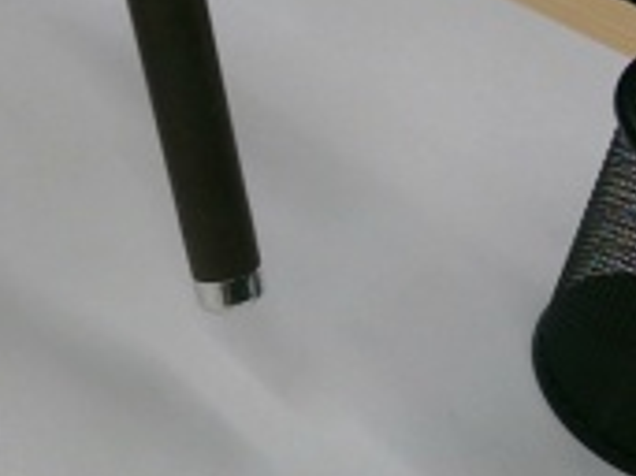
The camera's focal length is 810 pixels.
> I want to know how far the point at (548, 329) is from the camera. (in inches) Roughly is fine. Return JSON.
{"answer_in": 10}
> which one is more distant the point at (180, 340) or the point at (135, 191)
Return JSON.
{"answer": "point at (135, 191)"}
> Camera-to-point at (98, 83) range? (in inches) Roughly is fine. Return JSON.
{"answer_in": 14}
> Measure the point at (161, 299) to the point at (548, 329), straight line. (in inches) Roughly is fine. Return JSON.
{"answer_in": 5}
> Please tell me the depth of the point at (161, 299) as seen from the camera. (in inches) Roughly is fine. Return JSON.
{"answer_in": 11}
> What distance is there between the point at (135, 191) and the point at (384, 317)? (in inches) Roughly is fine. Return JSON.
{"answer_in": 4}
